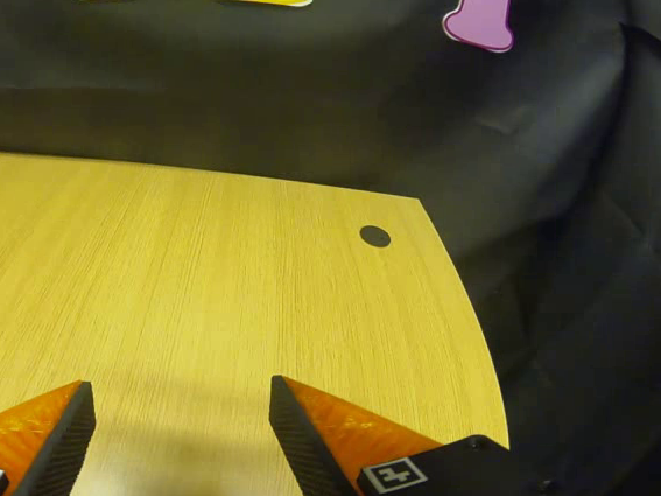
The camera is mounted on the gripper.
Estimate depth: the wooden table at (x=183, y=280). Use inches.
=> Depth: 17.6 in.
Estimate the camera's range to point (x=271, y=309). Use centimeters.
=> Close to 46.2 cm.
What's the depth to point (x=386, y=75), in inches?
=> Roughly 21.2 in from the viewpoint.
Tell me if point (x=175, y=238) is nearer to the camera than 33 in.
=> yes
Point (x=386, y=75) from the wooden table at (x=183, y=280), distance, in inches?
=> ~18.4 in
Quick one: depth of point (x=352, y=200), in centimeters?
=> Estimated at 71.5 cm.
